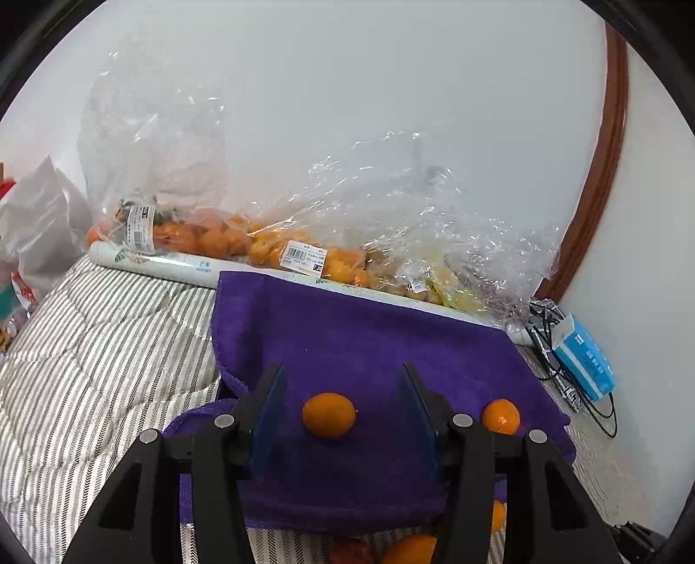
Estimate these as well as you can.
Relative to the camera, point (295,149) sits at a depth of 0.328m.
Relative to the camera, the purple towel at (369,339) sits at a depth of 0.276m.
Relative to the camera, the small orange at (329,414) sits at a depth of 0.163m.
Relative to the camera, point (212,185) sits at a depth of 0.284m.
Relative to the camera, point (444,439) sits at a depth of 0.067m.
Relative to the camera, point (388,75) sits at a depth of 0.286m.
